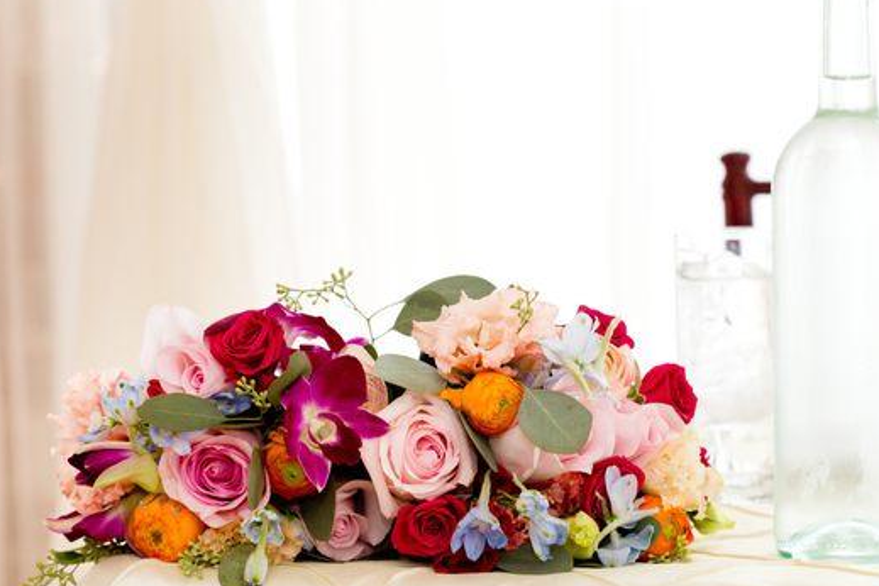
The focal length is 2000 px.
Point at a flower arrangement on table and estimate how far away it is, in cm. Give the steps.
Pixel: (381, 444)
Edges: (56, 449), (696, 439)
Span in pixels = √((696 - 56)² + (449 - 439)²) = 640 px
True span ≈ 32.4 cm
Depth = focal length × true span / span in pixels = 2000 × 32.4 / 640 = 101.2 cm
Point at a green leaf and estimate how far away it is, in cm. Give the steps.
Pixel: (439, 298)
Edges: (395, 319), (483, 278)
Span in pixels = √((483 - 395)² + (319 - 278)²) = 97 px
True span ≈ 5.3 cm
Depth = focal length × true span / span in pixels = 2000 × 5.3 / 97 = 109.3 cm
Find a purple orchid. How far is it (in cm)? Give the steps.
Pixel: (329, 417)
Edges: (315, 486), (341, 356)
Span in pixels = √((341 - 315)² + (486 - 356)²) = 133 px
True span ≈ 6.6 cm
Depth = focal length × true span / span in pixels = 2000 × 6.6 / 133 = 99.2 cm
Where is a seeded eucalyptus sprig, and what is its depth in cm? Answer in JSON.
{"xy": [65, 569], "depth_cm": 110.0}
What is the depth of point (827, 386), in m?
0.988
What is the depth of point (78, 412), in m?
1.063
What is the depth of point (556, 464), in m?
1.005
